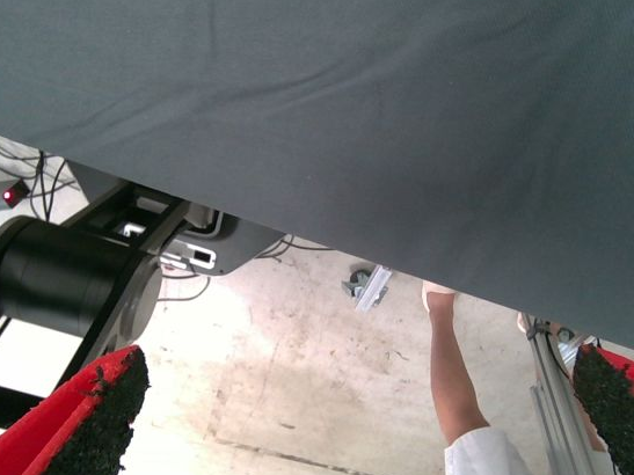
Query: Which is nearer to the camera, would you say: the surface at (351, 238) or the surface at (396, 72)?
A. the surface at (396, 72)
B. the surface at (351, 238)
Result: A
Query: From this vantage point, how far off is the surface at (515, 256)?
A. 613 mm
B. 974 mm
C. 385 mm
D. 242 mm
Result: D
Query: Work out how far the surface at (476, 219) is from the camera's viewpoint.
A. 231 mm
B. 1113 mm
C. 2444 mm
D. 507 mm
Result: A
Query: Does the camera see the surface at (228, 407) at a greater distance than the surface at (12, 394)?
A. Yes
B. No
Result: A
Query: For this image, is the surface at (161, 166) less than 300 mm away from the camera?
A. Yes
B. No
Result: A
